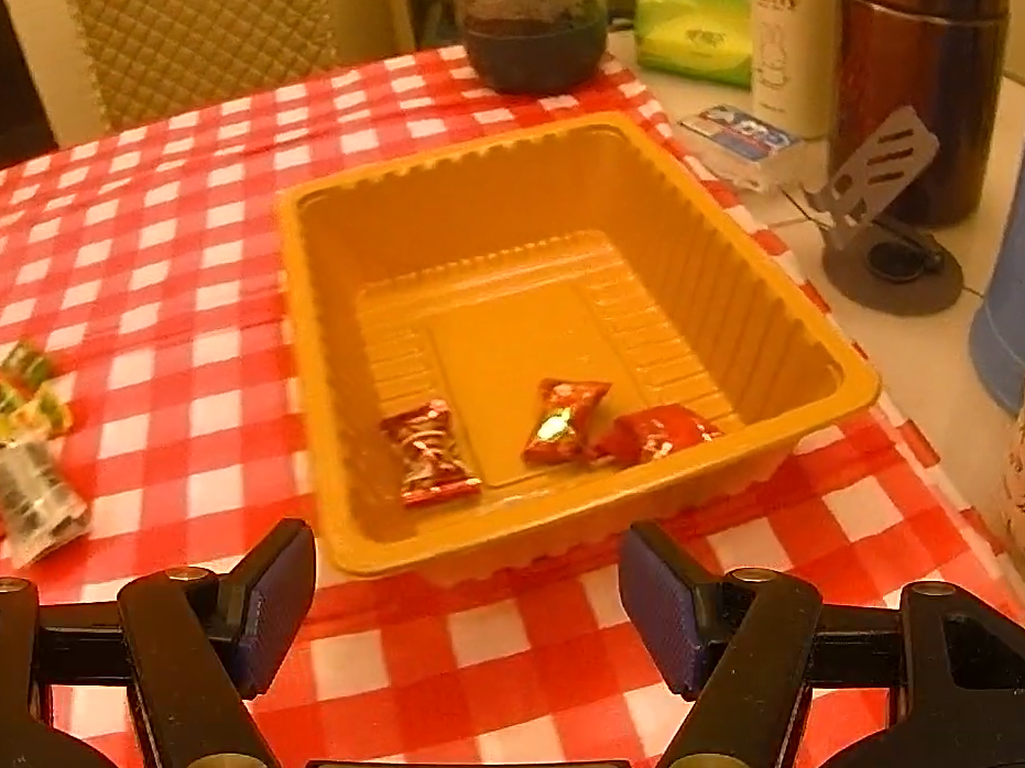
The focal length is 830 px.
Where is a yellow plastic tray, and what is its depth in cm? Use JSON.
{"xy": [478, 271], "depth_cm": 48.0}
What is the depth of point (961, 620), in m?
0.08
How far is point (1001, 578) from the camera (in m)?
0.27
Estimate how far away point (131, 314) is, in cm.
50.3
